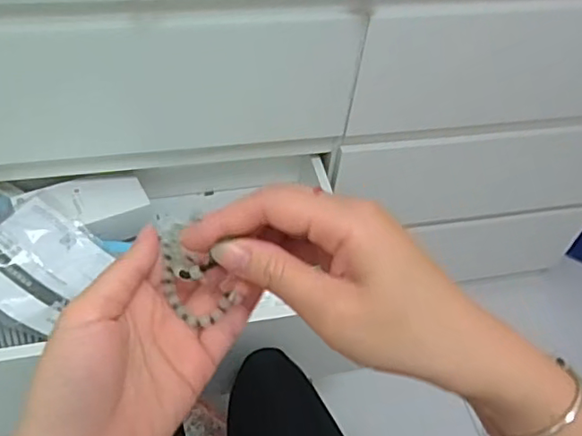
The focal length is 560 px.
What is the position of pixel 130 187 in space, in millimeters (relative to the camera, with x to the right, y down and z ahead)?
(-247, -47, 856)

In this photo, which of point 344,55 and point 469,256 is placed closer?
point 344,55

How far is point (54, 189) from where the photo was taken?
828 millimetres

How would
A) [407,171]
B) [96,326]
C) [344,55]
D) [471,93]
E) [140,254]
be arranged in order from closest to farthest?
[96,326]
[140,254]
[344,55]
[471,93]
[407,171]

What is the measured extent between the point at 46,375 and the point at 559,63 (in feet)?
3.589

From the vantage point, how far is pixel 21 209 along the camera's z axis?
78.6 cm

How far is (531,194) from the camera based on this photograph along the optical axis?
4.340 feet

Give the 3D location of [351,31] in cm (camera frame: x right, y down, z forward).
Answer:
(8.0, -24.6, 72.9)

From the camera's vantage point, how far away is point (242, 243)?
25.0 centimetres

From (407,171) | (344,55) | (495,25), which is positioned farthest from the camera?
(407,171)

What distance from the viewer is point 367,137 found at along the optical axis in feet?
4.316

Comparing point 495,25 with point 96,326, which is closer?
point 96,326

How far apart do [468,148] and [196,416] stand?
2.719 feet

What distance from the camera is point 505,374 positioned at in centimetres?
23.8

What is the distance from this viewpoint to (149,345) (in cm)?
28.6

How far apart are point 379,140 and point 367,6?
0.648 metres

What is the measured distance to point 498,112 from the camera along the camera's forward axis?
120.2 centimetres

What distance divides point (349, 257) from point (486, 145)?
1151 mm

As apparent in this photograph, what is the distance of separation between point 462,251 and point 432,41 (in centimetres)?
58.1

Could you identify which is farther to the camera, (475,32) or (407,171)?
(407,171)

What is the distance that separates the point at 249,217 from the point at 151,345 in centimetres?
9.3

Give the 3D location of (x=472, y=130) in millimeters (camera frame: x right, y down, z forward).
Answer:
(406, -198, 1258)

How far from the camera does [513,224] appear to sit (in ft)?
4.606
